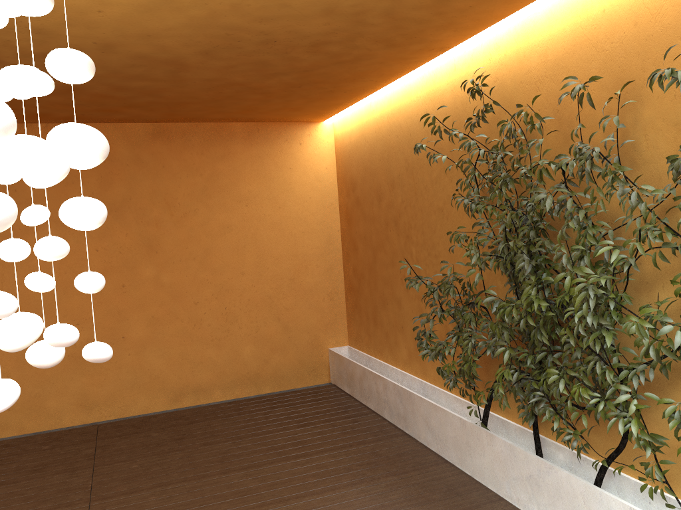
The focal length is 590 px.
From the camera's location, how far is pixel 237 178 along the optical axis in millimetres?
6393

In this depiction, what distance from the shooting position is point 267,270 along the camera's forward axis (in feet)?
21.4

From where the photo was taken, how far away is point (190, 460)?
475 centimetres

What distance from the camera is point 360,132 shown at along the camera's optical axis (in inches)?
239

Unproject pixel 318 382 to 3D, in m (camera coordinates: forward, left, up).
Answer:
(6.78, 0.26, -1.47)

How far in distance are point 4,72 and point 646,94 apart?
8.79 ft

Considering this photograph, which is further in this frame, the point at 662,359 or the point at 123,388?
the point at 123,388

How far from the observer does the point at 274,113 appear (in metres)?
6.05

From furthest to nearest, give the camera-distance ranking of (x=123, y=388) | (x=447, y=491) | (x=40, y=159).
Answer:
(x=123, y=388)
(x=447, y=491)
(x=40, y=159)

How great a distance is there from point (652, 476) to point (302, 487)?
7.52 ft

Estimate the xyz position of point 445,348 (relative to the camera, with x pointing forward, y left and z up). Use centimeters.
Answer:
(384, -69, -61)

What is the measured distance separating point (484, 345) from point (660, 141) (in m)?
1.65

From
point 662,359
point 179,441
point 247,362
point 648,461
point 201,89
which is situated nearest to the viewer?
point 662,359

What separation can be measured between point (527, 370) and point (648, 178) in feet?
4.38

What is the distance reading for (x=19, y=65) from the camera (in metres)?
1.67

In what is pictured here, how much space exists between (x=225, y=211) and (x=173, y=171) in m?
0.67

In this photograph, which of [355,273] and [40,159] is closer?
[40,159]

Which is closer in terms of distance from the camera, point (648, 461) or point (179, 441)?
point (648, 461)

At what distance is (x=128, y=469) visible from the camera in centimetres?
465

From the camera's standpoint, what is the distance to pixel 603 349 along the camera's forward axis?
2723 millimetres

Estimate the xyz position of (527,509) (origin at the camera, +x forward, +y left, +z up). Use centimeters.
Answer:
(355, -113, -153)

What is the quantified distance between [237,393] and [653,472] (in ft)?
14.6

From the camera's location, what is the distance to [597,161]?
271 centimetres
